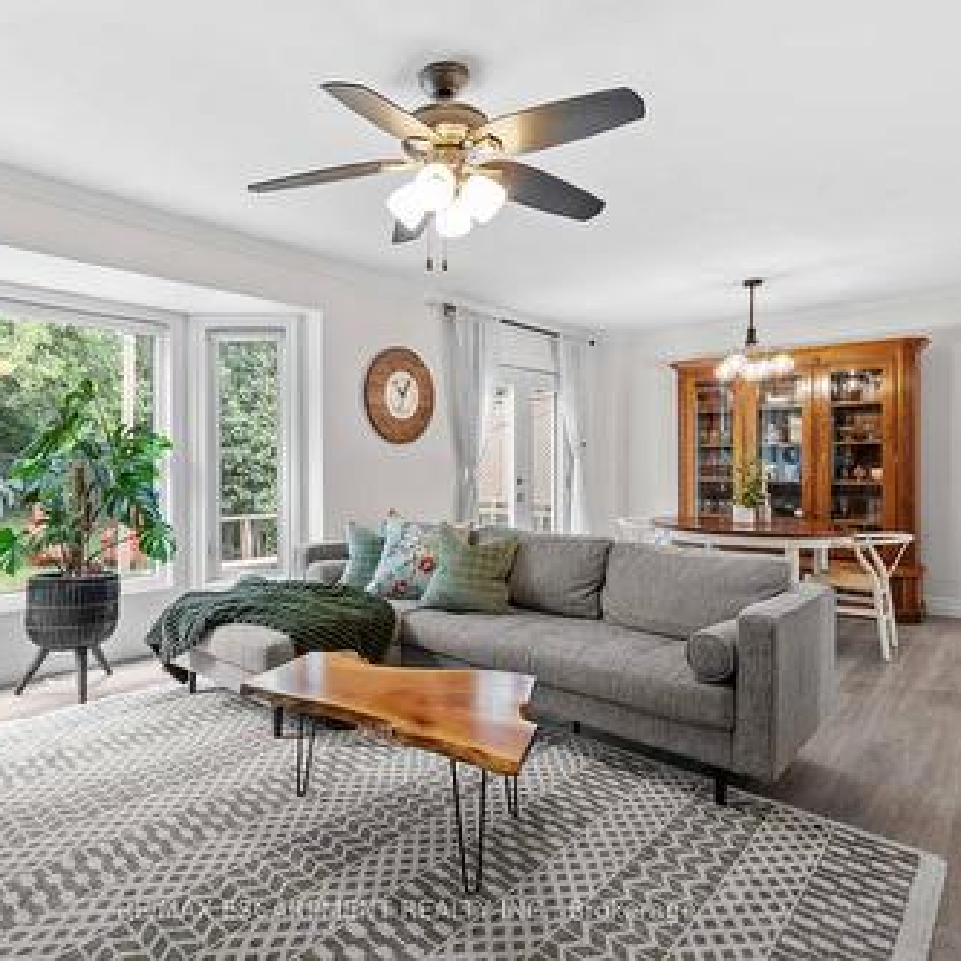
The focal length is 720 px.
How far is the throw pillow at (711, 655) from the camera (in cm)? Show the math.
Opposite edges: (719, 622), (719, 685)
Actual size ~ 21.3 cm
Apparent size = 685 - 622 = 63 px
Distance = focal length * actual size / apparent size = 720 * 21.3 / 63 = 243.4 cm
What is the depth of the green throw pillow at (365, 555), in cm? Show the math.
Opposite edges: (366, 526), (359, 588)
Actual size ~ 35.7 cm
Apparent size = sqrt((366 - 359)**2 + (588 - 526)**2) = 62 px
Distance = focal length * actual size / apparent size = 720 * 35.7 / 62 = 414.6 cm
